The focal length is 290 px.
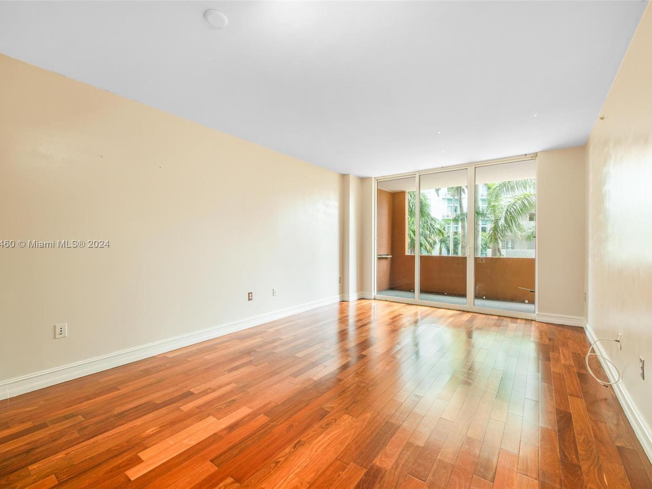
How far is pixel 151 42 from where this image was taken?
206 centimetres

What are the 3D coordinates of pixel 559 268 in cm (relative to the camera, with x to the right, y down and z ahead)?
(340, 35, 418)

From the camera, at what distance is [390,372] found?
2.62 m

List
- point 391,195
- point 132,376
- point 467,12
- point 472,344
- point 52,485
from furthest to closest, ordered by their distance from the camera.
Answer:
point 391,195, point 472,344, point 132,376, point 467,12, point 52,485

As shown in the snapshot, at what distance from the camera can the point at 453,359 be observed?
2.92m

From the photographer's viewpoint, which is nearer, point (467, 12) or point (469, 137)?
point (467, 12)

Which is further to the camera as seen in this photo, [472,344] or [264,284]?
[264,284]

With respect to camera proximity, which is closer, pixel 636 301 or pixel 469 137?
pixel 636 301

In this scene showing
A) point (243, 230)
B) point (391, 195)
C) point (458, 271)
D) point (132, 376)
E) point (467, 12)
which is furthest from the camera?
point (391, 195)

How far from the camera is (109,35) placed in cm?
200

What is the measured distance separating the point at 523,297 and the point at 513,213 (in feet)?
4.51

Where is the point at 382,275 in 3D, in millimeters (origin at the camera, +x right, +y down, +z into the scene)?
(1233, 671, 6285)

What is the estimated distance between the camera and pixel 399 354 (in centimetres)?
305

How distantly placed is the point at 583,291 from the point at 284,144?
4676 mm

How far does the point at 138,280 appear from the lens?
2.95 m

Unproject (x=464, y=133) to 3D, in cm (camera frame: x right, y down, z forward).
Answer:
(173, -138, 360)

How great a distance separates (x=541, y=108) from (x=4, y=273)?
490 cm

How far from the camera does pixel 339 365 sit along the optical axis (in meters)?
2.77

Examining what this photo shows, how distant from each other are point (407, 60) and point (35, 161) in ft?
9.95

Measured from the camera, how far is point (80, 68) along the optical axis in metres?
2.39

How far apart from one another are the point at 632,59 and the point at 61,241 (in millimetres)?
4512

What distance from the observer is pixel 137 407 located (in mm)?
2102

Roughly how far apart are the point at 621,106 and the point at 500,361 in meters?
2.40
